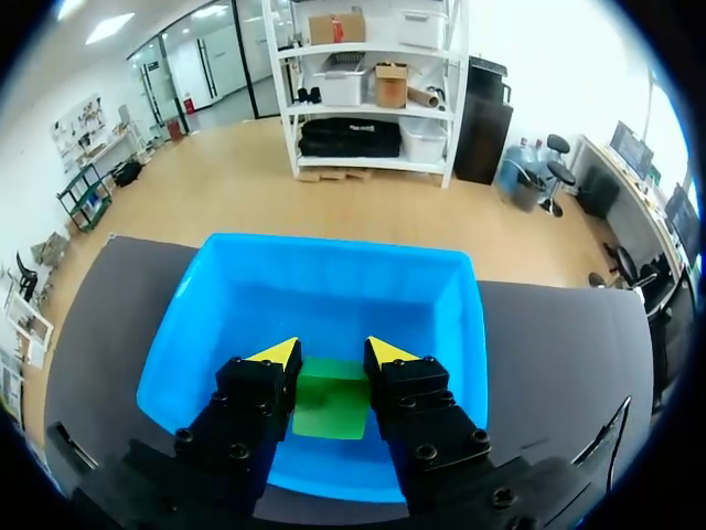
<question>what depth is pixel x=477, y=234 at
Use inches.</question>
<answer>47.6</answer>
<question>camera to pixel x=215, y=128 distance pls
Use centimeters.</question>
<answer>285.5</answer>
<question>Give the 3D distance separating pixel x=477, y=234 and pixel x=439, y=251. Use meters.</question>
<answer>1.283</answer>
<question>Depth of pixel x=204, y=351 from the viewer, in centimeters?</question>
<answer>17.9</answer>
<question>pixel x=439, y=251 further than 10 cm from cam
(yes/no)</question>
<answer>yes</answer>
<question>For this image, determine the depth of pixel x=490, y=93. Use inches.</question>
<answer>41.1</answer>
